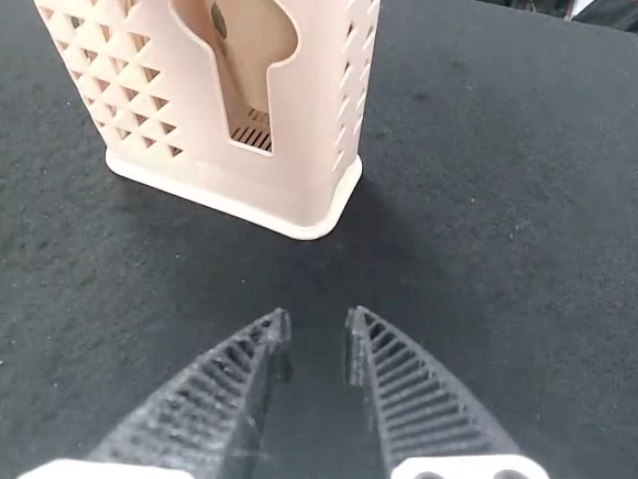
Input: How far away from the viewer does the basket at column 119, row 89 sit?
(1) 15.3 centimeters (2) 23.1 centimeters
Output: 2
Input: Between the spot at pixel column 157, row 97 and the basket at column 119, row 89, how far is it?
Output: 2.1 centimeters
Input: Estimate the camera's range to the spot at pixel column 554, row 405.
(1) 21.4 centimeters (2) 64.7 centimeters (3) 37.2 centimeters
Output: 1
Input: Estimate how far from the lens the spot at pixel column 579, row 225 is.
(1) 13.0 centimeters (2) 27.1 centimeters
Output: 2
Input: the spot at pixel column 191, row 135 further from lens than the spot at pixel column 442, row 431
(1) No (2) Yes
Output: 2
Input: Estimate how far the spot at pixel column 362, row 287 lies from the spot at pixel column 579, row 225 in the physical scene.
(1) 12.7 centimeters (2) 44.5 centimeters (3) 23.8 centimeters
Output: 1
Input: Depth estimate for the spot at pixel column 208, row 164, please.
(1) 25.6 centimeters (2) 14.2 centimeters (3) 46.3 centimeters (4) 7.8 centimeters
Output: 1
